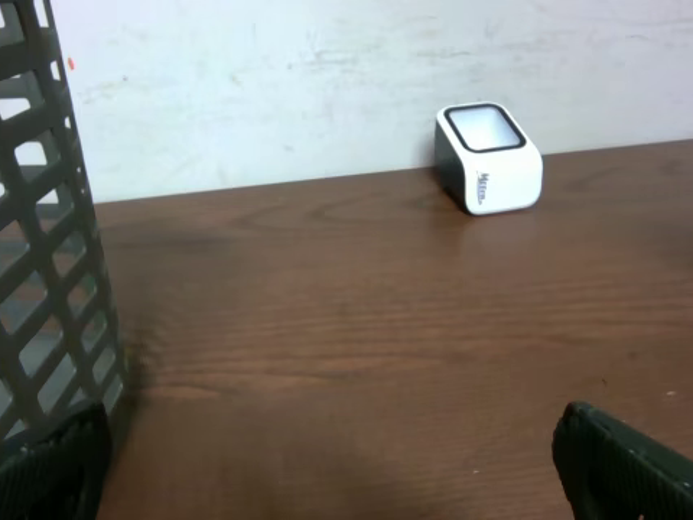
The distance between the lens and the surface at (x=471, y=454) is 27.6 cm.
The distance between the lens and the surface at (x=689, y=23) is 59.2 cm.
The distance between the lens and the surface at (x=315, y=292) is 41.2 cm.
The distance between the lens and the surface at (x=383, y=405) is 30.7 cm.
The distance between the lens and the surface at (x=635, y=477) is 7.3 cm.
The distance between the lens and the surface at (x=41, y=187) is 18.0 cm.
